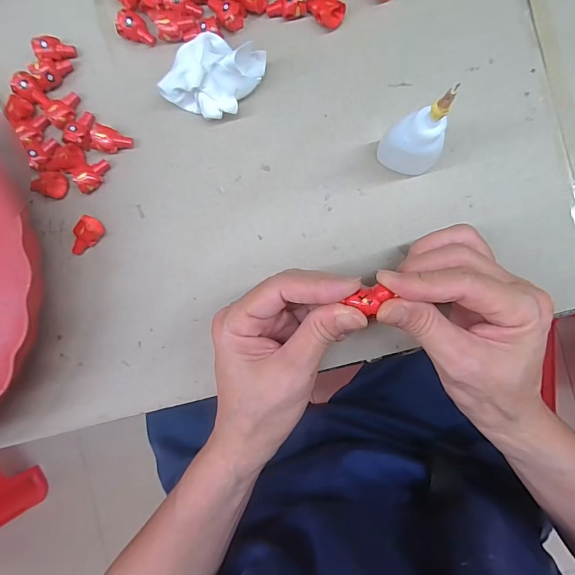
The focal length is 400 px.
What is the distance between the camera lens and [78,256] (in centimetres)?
28.0

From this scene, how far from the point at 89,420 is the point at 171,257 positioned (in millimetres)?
125

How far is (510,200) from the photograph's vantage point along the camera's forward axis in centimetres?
26.2

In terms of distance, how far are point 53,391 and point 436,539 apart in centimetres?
27.3

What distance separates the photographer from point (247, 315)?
0.211 metres

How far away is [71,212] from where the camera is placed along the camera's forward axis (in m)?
0.281

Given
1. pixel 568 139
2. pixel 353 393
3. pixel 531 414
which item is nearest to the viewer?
pixel 531 414

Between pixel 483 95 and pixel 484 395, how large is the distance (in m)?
0.193

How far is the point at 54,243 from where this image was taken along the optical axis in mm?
281

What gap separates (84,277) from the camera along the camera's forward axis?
11.02 inches

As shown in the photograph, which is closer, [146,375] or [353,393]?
[146,375]

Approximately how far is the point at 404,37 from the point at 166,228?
20.5 cm

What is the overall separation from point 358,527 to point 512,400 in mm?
142

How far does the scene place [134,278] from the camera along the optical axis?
0.277m

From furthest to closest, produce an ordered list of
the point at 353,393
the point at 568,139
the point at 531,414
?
the point at 353,393
the point at 568,139
the point at 531,414

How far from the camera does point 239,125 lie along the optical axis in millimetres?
275

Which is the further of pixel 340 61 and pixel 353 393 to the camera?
pixel 353 393

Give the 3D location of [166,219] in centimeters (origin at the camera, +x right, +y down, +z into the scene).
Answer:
(-8.4, -4.7, 27.6)

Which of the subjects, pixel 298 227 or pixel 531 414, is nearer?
pixel 531 414

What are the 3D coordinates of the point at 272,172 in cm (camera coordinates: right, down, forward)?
(-1.0, -7.8, 27.2)

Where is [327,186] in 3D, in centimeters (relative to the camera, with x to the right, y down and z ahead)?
(2.7, -6.8, 26.8)

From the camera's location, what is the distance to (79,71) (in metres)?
0.281

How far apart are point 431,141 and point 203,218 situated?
0.151 meters
